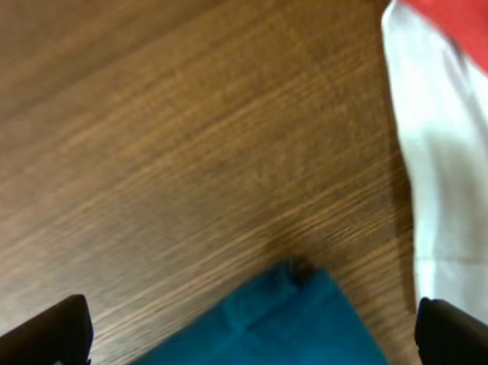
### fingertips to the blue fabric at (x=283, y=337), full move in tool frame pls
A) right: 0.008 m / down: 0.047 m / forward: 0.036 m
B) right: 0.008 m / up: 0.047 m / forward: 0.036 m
A) right: 0.008 m / down: 0.047 m / forward: 0.036 m

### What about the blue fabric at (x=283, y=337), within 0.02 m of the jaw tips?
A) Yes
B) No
B) No

